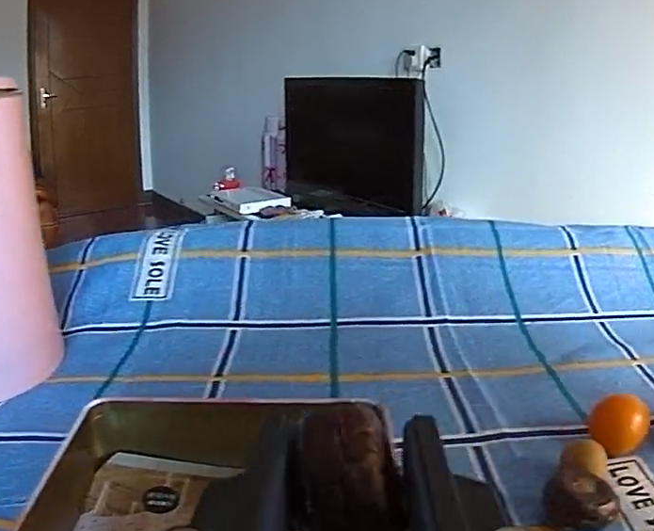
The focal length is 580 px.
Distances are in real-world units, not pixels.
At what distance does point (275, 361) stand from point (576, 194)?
131.7 cm

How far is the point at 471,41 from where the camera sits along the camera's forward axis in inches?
65.62

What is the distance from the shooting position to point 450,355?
41.5 centimetres

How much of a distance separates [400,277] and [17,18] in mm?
4221

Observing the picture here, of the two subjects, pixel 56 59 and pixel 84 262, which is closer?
pixel 84 262

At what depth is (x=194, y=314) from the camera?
1.515 ft

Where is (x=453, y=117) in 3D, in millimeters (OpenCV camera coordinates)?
(408, -486, 1804)

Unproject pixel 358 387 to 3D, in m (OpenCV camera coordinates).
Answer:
(0.021, 0.080, 0.372)

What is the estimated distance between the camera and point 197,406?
27.2 centimetres

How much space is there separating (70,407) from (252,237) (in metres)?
0.236

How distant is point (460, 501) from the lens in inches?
3.47

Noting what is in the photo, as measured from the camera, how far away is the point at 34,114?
12.511 ft

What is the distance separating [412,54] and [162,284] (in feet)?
5.249

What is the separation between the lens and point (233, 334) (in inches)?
17.39

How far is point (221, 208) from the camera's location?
240.0 centimetres

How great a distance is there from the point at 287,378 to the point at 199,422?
0.116m

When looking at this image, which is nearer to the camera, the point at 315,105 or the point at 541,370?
the point at 541,370

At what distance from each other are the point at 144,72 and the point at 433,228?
430.2 cm

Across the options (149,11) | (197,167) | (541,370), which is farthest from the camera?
(149,11)

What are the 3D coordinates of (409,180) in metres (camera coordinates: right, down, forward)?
(0.257, -0.266, 1.770)

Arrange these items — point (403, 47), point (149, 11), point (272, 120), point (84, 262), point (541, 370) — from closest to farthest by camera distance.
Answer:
point (541, 370) → point (84, 262) → point (403, 47) → point (272, 120) → point (149, 11)

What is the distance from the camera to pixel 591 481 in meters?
0.241

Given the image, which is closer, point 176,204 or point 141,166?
point 176,204
